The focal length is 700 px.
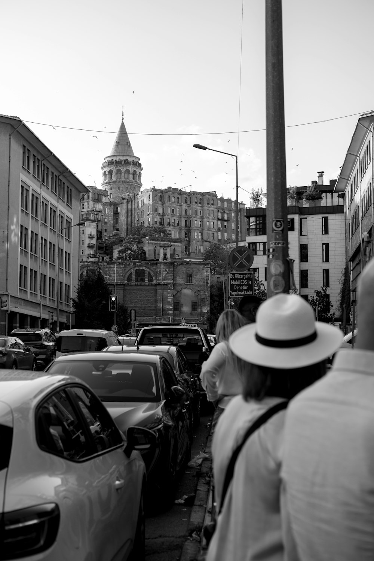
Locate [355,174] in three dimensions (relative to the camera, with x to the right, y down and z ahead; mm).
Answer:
(14994, -9448, 62125)

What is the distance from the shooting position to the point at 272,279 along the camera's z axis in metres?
8.38

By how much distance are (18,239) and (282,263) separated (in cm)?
4896

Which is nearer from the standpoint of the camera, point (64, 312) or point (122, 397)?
point (122, 397)

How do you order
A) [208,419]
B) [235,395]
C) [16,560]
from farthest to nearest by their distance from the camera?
[208,419] > [235,395] > [16,560]

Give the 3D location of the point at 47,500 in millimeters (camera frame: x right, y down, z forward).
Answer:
(-637, 1003, 3189)

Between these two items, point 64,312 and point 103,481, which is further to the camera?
point 64,312

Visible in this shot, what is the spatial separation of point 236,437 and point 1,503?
1.25 m

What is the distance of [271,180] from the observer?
8359mm

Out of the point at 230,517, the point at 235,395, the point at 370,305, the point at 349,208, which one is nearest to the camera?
the point at 370,305

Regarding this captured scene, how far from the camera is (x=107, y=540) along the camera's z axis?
157 inches

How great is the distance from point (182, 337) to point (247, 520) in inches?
638

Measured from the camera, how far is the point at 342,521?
6.02 ft

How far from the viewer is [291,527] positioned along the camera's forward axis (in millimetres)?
2041

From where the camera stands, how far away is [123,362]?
845cm

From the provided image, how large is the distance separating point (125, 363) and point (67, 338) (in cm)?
1371

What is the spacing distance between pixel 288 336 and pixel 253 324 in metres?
0.33

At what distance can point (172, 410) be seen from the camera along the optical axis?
26.6 feet

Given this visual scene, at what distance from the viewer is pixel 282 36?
27.7ft

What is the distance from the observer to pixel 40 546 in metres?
3.05

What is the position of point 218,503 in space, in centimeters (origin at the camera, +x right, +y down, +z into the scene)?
(11, 79, 248)

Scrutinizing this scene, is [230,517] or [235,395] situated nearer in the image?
[230,517]

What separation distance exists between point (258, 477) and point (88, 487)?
1808 millimetres
